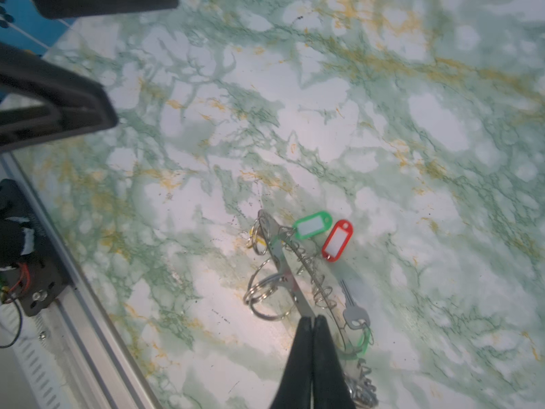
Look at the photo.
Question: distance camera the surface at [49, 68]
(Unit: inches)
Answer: 2.9 in

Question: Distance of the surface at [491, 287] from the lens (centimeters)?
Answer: 20.4 cm

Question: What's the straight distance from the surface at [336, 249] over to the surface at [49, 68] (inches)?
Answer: 9.6 in

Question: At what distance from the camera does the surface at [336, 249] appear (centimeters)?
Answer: 25.7 cm

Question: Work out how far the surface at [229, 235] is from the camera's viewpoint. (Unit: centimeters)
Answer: 30.5 cm

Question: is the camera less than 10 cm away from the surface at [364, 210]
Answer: no

